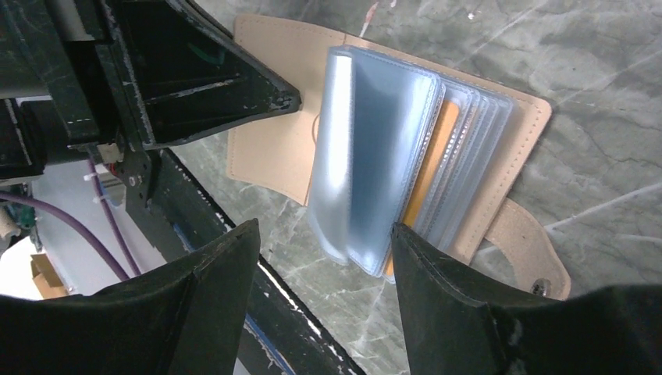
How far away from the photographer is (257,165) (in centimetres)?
22.5

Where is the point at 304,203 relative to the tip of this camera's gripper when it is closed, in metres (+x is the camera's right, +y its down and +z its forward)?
(-0.015, -0.007, 0.071)

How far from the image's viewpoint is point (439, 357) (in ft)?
0.258

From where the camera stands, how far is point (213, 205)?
0.287 metres

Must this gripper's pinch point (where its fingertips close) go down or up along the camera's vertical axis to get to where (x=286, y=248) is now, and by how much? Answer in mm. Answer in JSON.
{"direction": "down", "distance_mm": 26}

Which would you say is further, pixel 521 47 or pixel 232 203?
pixel 232 203

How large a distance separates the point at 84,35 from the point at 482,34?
14.8 centimetres

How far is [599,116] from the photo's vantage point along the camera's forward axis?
0.119 metres

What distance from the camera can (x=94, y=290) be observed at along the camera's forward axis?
0.585 metres

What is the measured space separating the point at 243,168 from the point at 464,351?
19.6 cm

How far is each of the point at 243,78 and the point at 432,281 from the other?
0.135 meters

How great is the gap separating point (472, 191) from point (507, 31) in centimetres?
6.4

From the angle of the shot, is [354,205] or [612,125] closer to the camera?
[612,125]

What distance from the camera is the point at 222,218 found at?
28.3 centimetres

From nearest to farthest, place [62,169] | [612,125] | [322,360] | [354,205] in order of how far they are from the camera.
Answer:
1. [612,125]
2. [354,205]
3. [322,360]
4. [62,169]

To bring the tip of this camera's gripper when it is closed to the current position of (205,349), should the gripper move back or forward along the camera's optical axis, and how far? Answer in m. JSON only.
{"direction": "back", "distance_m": 0.060}

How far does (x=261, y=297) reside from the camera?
0.903 feet

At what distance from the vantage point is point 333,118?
133 mm

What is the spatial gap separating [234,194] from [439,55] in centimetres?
18.2

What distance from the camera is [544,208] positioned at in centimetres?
13.7

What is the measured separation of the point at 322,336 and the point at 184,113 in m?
0.176

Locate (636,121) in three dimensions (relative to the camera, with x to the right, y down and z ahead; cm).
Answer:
(10.2, -2.2, 11.4)

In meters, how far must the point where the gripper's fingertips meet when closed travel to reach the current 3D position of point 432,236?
0.049

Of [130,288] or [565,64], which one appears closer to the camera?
[130,288]

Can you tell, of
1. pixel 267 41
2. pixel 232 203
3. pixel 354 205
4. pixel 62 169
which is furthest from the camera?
pixel 62 169

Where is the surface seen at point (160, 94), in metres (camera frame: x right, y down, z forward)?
(-0.080, -0.041, 0.152)

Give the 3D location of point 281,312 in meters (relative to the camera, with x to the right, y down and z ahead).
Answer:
(-0.044, 0.099, 0.264)
